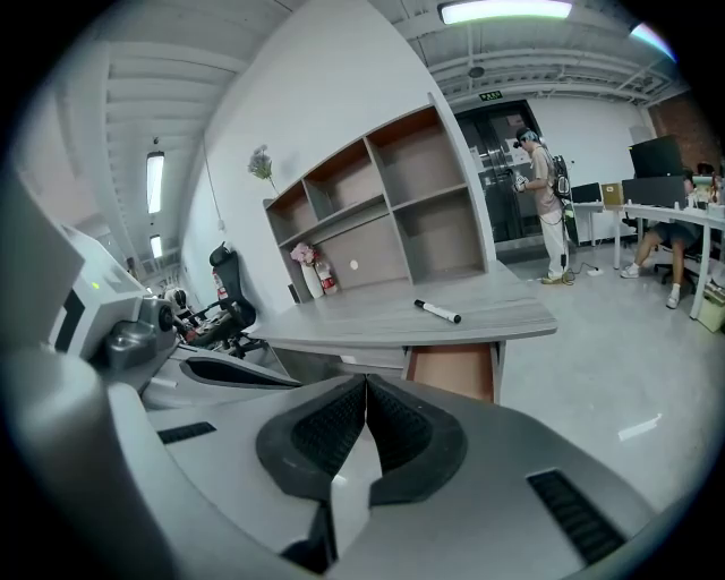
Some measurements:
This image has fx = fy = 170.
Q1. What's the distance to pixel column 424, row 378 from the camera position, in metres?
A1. 0.359 m

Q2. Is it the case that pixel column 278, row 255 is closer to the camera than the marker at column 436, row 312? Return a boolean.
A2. false

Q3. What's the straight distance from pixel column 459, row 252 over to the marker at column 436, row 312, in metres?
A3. 0.374 m

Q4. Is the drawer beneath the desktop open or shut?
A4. The drawer is open.

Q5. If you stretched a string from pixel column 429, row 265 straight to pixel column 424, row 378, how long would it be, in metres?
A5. 0.453 m

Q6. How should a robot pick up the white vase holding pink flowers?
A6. Grip the body of the vase gently and keep it upright, without squeezing the flowers.

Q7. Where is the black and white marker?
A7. On the grey desktop

